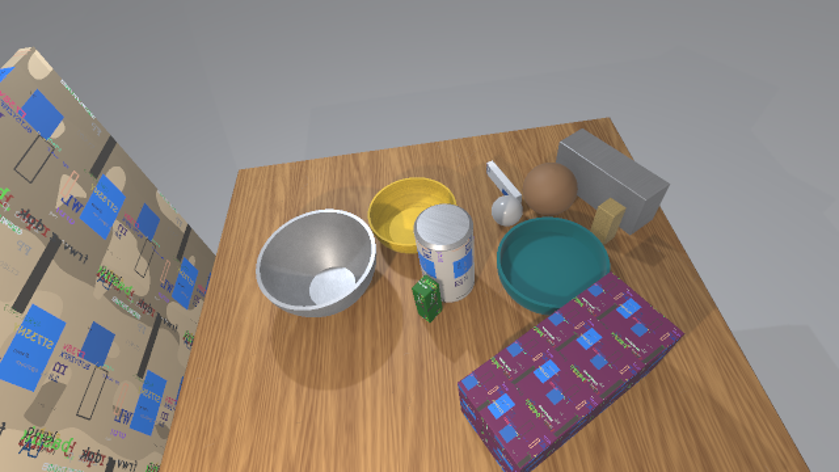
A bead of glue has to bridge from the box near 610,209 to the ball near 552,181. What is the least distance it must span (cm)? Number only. 3.7
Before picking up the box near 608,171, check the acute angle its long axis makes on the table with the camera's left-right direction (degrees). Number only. 56
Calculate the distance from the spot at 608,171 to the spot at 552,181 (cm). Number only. 7.3
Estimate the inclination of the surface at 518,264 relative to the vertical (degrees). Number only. 90
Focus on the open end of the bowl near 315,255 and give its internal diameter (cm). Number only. 13.9
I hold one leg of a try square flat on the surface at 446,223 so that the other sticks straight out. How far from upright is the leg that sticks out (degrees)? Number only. 0
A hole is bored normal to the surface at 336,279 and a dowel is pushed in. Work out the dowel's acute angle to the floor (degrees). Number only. 90
